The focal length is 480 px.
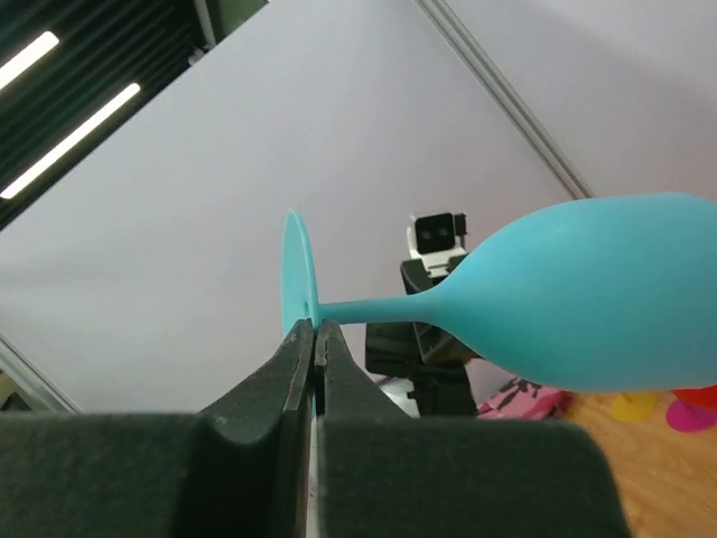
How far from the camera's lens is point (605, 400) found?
85.6 cm

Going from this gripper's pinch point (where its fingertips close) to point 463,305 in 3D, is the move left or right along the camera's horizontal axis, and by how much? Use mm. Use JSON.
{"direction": "right", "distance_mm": 51}

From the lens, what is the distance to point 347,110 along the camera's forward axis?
91.9cm

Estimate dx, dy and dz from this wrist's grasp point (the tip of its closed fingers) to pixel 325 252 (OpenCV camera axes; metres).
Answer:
(-0.052, -0.050, 0.779)

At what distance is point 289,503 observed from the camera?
0.194 ft

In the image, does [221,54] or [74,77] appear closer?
[221,54]

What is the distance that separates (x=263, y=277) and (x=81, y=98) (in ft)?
8.14

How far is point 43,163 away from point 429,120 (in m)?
2.85

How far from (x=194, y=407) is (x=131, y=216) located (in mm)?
374

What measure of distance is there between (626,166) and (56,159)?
318.5 centimetres

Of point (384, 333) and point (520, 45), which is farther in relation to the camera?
point (520, 45)

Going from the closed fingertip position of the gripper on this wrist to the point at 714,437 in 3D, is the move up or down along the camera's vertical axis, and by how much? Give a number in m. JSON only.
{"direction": "down", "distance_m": 0.208}

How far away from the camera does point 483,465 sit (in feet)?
0.10

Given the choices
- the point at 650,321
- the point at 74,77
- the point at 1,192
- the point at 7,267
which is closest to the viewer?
the point at 650,321

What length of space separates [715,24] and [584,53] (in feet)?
0.64

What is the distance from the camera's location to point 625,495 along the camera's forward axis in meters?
0.69

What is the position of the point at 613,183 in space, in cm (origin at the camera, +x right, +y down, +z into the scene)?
(48.1, -16.2, 92.4)

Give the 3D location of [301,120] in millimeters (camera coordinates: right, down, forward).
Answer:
(-107, -281, 904)

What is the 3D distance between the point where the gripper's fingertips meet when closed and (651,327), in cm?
11.2

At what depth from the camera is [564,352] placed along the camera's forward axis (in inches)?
6.86

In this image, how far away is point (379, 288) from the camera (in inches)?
37.48

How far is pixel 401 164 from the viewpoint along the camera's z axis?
0.95 metres

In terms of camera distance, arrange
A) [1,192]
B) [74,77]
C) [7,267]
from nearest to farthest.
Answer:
1. [7,267]
2. [74,77]
3. [1,192]

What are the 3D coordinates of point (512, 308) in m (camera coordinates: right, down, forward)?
(0.055, 0.014, 0.175)

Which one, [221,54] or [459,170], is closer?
[221,54]

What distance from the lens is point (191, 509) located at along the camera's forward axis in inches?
1.32

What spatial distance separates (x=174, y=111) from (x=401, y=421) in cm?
94.2
